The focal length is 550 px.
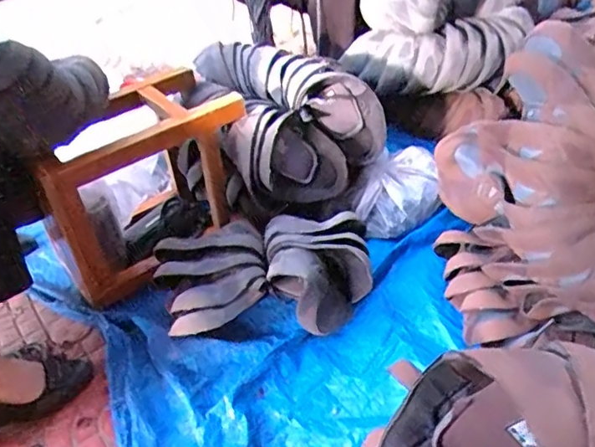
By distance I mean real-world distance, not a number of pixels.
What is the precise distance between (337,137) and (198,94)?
311 millimetres

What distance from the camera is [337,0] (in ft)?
4.362

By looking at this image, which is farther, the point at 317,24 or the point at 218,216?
the point at 317,24

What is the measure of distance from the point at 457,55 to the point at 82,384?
101.6 cm

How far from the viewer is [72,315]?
3.365ft

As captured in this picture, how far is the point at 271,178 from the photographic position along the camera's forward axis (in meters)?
1.053

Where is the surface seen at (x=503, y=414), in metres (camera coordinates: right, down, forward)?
(0.154, 0.143, 0.411)

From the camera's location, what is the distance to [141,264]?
3.375ft

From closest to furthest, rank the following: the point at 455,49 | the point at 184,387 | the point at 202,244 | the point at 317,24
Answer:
the point at 184,387
the point at 202,244
the point at 455,49
the point at 317,24

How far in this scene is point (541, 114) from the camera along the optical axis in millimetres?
788

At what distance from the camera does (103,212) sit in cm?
102.5

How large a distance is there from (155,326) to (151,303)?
59mm

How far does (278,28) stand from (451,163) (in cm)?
83.5

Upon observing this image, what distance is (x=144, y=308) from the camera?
38.95 inches

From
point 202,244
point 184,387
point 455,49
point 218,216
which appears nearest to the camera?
point 184,387

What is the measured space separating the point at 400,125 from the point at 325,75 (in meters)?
0.304

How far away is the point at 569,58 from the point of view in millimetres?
761

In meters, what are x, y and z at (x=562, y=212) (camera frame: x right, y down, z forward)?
(0.357, -0.015, 0.742)

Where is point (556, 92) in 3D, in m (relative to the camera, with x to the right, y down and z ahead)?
(0.363, -0.183, 0.771)

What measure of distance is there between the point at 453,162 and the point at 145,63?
5.279 feet

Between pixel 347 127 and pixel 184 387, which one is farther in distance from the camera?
pixel 347 127

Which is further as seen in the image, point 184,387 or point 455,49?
point 455,49

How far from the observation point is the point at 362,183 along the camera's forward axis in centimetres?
118.0
